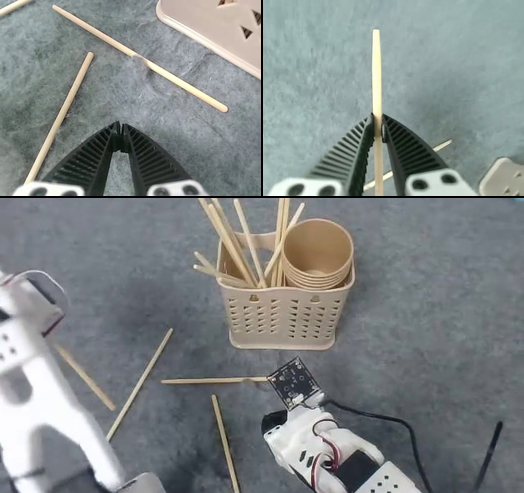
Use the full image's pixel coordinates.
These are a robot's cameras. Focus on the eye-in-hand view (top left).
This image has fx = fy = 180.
[request] depth from camera for the basket at pixel (215,24)
Options: 14 centimeters | 6 centimeters | 10 centimeters
[reply] 14 centimeters
[request] Tell me the distance between the basket at pixel (215,24) and the spot at (5,184).
Options: 39 centimeters | 11 centimeters | 21 centimeters
[reply] 21 centimeters
[request] Which object lies further away from the lens, the spot at (109,13) or the spot at (222,169)?
Options: the spot at (109,13) | the spot at (222,169)
[reply] the spot at (109,13)
[request] Range to the spot at (29,164)?
Options: 15 centimeters | 28 centimeters
[reply] 15 centimeters
[request] depth from camera for the spot at (5,184)
Options: 14 centimeters | 10 centimeters
[reply] 14 centimeters
